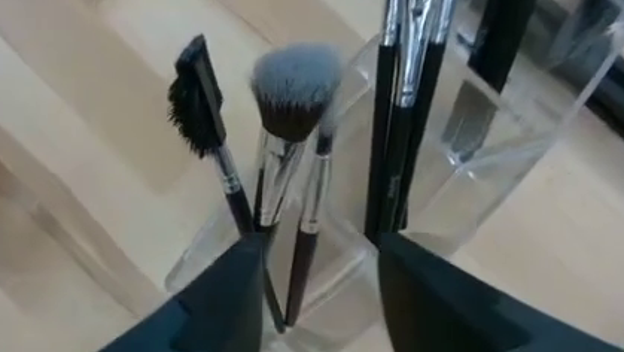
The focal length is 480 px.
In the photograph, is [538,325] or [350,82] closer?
[538,325]

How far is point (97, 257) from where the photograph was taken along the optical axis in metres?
0.234

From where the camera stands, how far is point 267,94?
123mm

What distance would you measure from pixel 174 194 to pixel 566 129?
19.6 centimetres

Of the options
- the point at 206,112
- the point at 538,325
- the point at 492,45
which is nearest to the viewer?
the point at 538,325

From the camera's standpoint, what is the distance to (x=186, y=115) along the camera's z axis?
12.1 cm

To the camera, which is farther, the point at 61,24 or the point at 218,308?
the point at 61,24

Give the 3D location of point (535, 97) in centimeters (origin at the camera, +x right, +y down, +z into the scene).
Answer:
(10.8, -3.8, 24.1)

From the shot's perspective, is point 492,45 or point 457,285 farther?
point 492,45

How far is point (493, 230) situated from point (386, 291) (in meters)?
0.160

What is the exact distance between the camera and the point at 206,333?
0.063m

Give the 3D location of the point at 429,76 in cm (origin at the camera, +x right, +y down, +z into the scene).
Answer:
(4.0, -3.4, 16.9)

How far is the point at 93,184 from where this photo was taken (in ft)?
0.778

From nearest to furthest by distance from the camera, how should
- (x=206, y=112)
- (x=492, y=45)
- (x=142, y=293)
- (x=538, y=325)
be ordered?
(x=538, y=325) < (x=206, y=112) < (x=492, y=45) < (x=142, y=293)

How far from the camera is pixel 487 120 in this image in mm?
221

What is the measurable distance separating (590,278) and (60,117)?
0.900 ft

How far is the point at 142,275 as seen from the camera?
0.234 meters

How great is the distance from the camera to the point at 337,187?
236 millimetres

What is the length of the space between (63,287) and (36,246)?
24 millimetres

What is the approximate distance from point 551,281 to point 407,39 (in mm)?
150

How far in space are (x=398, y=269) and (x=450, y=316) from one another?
2.0cm

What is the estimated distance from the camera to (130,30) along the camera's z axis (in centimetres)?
24.5

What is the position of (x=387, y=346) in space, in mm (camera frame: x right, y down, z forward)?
(36, 82, 234)
